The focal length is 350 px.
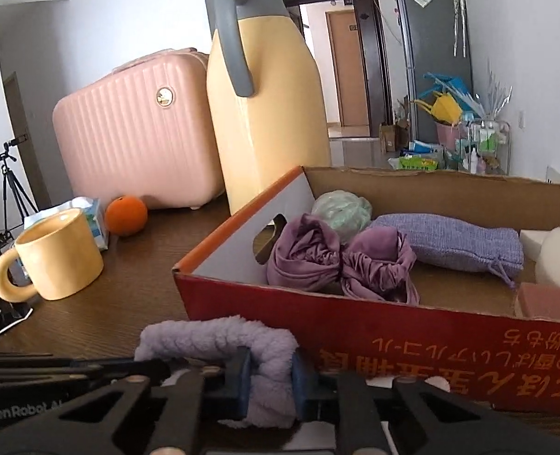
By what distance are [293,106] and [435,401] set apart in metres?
0.338

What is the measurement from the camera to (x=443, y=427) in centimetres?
6.2

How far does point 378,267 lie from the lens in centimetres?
22.6

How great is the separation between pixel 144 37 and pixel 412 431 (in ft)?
10.674

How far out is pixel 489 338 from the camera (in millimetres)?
129

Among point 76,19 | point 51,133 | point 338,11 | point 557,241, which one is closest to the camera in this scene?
point 557,241

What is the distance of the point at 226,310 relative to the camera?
0.621 feet

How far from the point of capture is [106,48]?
2679 mm

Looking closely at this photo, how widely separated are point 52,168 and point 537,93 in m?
4.581

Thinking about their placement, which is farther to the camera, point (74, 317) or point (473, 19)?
point (473, 19)

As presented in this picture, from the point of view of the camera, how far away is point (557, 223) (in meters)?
0.276

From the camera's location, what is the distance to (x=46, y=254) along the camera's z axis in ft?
1.024

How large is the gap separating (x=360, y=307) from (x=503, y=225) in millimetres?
252

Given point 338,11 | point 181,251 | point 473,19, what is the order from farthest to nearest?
1. point 338,11
2. point 473,19
3. point 181,251

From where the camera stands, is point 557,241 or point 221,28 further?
point 221,28

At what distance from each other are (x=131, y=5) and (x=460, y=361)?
3.398 m

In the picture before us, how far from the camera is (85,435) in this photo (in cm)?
5.5

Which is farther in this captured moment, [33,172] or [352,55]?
[352,55]

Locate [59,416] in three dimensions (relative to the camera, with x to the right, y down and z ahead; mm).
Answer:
(-54, 44, 62)

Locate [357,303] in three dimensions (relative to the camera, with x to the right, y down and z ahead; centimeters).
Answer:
(3.5, 3.3, 15.0)

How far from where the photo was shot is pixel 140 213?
463 millimetres

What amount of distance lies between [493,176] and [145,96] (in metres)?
0.439

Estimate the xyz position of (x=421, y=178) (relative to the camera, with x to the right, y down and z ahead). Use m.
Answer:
(0.144, -0.053, 0.330)
